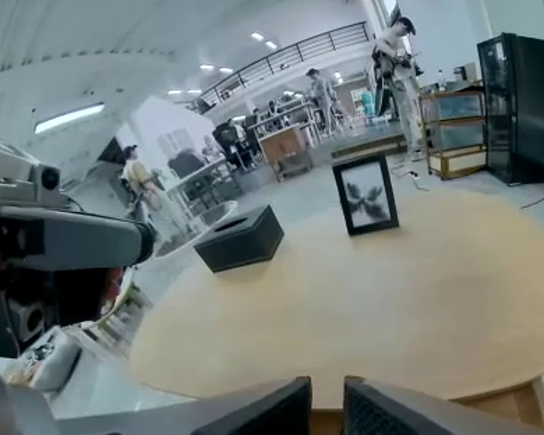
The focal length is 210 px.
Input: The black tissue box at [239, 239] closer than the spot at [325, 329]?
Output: no
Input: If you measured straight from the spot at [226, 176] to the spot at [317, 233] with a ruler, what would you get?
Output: 4226 millimeters
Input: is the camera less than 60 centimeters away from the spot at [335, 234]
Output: yes
